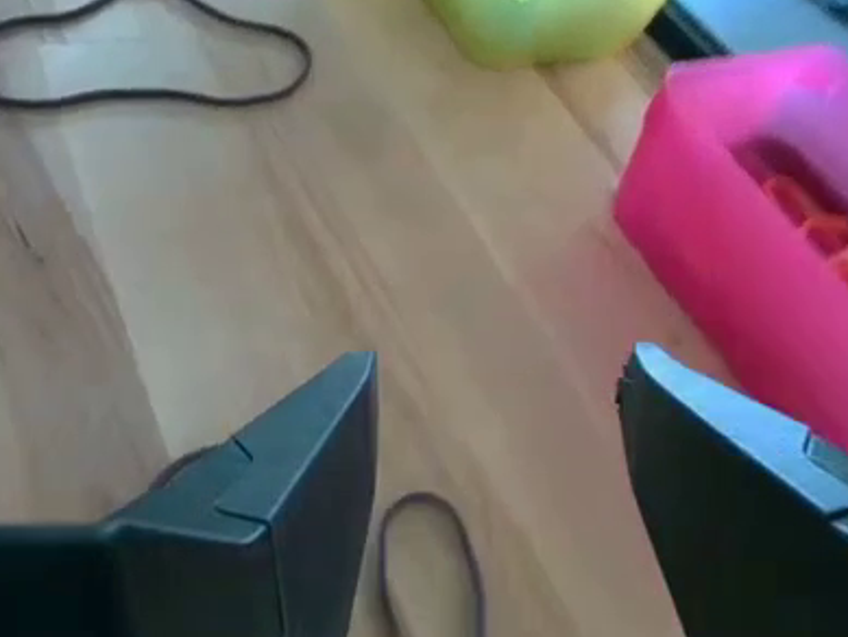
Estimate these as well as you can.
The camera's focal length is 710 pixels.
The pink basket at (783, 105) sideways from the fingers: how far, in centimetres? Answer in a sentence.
The TCP must translate sideways to align with the pink basket, by 15.3 cm right.

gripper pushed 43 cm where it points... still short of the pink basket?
nope

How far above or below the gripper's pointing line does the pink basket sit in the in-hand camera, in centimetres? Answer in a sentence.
Looking through the wrist camera, the vertical separation between the gripper's forward line and the pink basket is 0.4 cm up.

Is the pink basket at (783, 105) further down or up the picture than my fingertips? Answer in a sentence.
The pink basket at (783, 105) is further up in the picture.

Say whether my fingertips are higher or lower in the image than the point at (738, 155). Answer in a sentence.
The fingertips are lower in the image.

